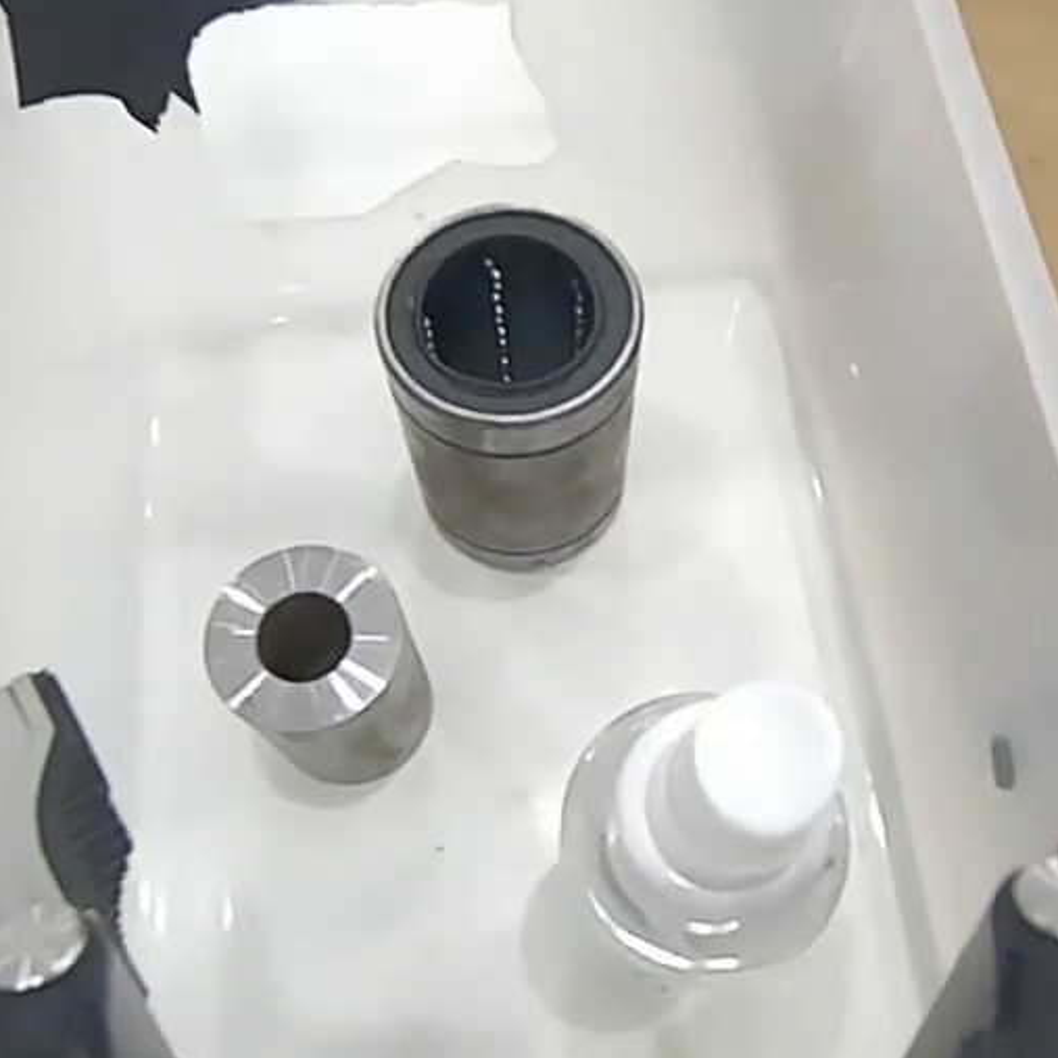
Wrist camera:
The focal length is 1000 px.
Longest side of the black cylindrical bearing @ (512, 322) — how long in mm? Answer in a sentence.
I make the black cylindrical bearing @ (512, 322) about 78 mm.

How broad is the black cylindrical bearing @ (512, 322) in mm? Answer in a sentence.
That'd be about 44 mm.

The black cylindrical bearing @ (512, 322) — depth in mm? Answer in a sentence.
Its depth is about 206 mm.

